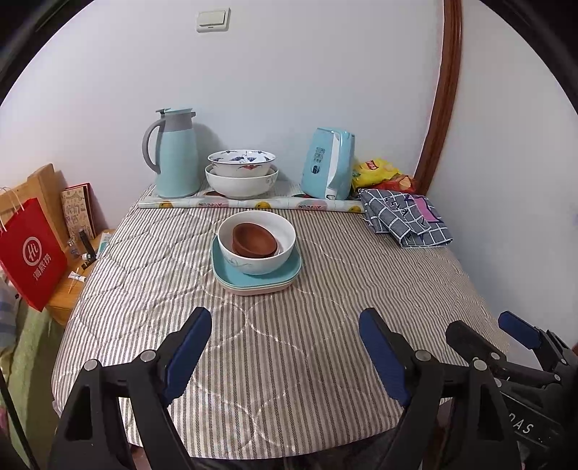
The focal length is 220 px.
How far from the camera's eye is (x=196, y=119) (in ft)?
1.737

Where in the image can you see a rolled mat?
[249, 206]

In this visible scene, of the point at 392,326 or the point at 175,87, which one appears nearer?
the point at 392,326

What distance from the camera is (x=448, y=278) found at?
1.409ft

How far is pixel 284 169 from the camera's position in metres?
0.680

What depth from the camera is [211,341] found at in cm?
26.9

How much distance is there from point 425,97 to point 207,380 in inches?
39.09

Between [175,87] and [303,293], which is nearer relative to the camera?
[303,293]

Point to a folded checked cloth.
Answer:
(405, 217)

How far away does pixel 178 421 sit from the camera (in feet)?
0.585

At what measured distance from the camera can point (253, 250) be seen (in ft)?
1.126

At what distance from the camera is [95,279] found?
30.0 centimetres

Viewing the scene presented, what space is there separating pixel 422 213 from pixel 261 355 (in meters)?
0.574

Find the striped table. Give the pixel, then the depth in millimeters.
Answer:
[289, 362], 264 millimeters

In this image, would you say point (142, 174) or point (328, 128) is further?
point (142, 174)

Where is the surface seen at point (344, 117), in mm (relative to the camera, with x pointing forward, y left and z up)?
(593, -187, 422)

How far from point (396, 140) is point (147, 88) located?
0.844 m

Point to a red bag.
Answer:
(31,250)

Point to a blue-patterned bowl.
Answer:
(241, 163)

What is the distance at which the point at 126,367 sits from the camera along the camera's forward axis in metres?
0.062

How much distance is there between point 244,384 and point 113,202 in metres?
0.778

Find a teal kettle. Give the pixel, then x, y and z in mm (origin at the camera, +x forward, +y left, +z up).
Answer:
(327,165), at (539, -109, 223)

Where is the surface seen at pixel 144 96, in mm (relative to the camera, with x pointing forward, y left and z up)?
(438, 419, 460)
